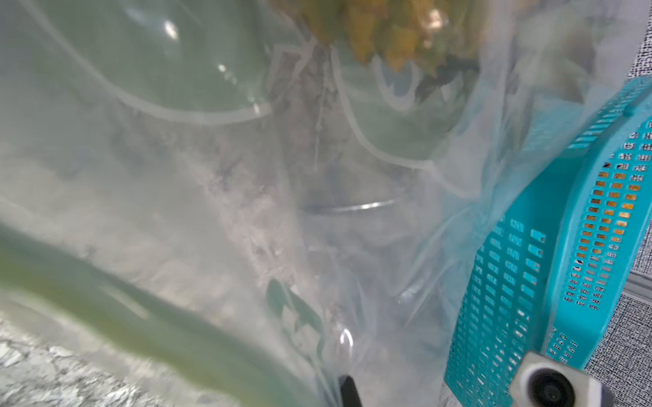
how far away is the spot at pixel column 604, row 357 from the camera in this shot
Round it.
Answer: The camera is 24 inches from the spot at pixel column 604, row 357.
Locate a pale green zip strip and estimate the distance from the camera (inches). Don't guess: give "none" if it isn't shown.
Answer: column 76, row 280, 5 inches
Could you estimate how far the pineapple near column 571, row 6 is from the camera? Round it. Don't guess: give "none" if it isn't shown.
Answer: none
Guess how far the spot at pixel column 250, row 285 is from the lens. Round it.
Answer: It's roughly 7 inches from the lens.
